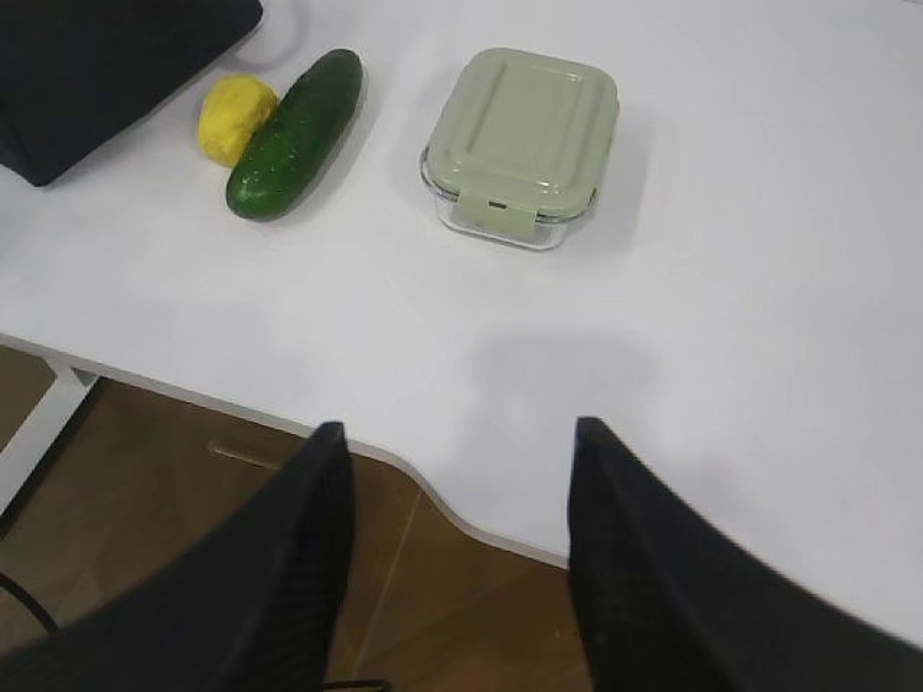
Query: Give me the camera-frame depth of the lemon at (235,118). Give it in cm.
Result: 45.6 cm
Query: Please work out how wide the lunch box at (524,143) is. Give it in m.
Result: 0.109 m
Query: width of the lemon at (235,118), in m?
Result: 0.037 m
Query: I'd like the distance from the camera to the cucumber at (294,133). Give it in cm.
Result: 45.3 cm
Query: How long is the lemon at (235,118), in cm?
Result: 6.2 cm
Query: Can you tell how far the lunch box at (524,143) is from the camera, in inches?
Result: 17.1 in
